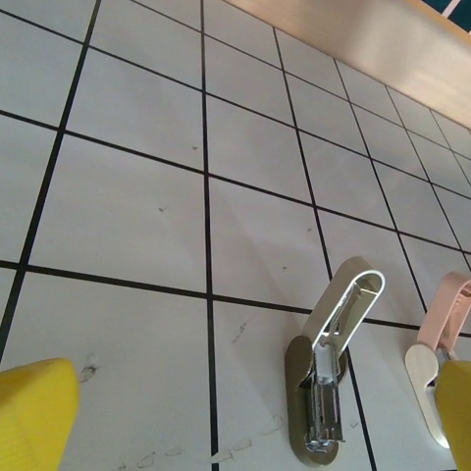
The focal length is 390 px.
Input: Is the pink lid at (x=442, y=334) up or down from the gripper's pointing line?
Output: down
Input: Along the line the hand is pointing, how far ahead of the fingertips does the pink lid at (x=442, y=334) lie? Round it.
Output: about 15cm
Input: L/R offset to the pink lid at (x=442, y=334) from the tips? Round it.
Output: 13cm to the right
